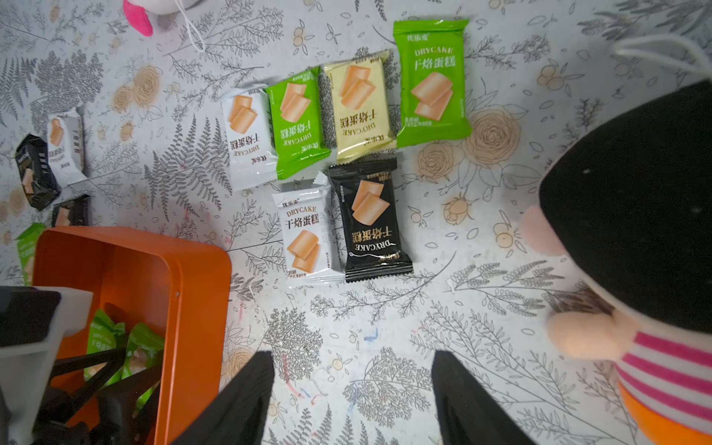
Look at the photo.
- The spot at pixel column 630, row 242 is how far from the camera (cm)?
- Around 9.8 cm.
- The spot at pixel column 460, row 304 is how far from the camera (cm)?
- Around 18.7 cm.
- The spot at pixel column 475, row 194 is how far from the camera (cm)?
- Around 18.5 cm.
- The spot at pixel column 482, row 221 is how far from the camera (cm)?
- Around 18.4 cm.
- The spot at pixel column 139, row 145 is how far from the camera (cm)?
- Around 28.8 cm.
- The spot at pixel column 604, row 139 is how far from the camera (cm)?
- Around 11.1 cm.
